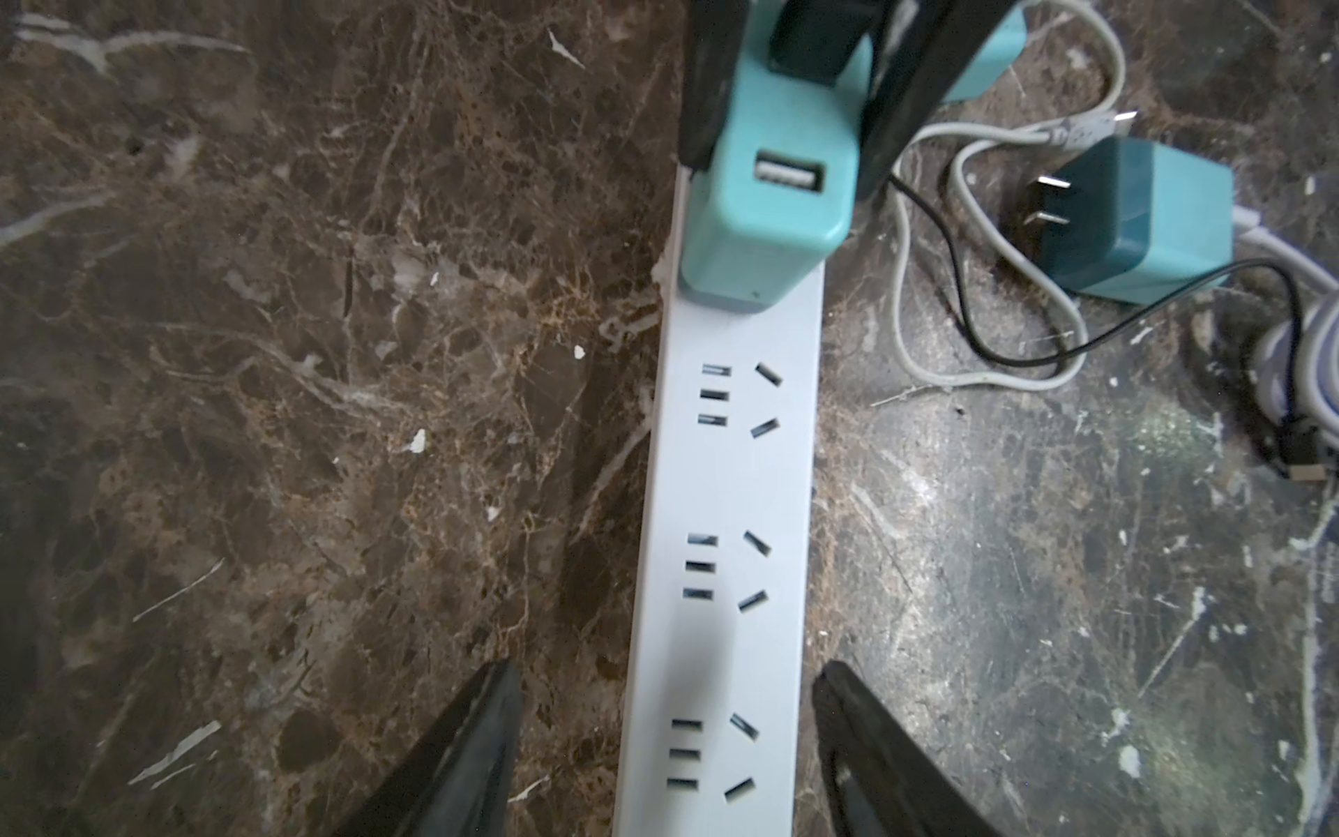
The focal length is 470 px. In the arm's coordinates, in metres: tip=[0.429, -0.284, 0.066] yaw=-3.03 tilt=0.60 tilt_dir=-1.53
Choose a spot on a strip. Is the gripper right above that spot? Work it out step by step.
Strip: at (725, 471)
Where the gripper would land: (659, 645)
Error right in the picture ≈ 0.017 m
Error up in the picture ≈ 0.040 m
Picture right, in the arm's axes = (cos(yaw), sin(yaw)) = (cos(-3.03), sin(-3.03)) = (-0.994, -0.111)
Picture up, in the arm's axes = (-sin(yaw), cos(yaw)) = (0.111, -0.994)
Move = error right × picture right + error up × picture up = 0.017 × (-0.994, -0.111) + 0.040 × (0.111, -0.994) = (-0.012, -0.042) m
Goal = tip + move = (0.429, -0.284) + (-0.012, -0.042) = (0.417, -0.326) m
Distance to move = √((-0.012)² + (-0.042)²) = 0.044 m
Lined up (within 0.02 m)? 0.044 ≥ 0.02, so no
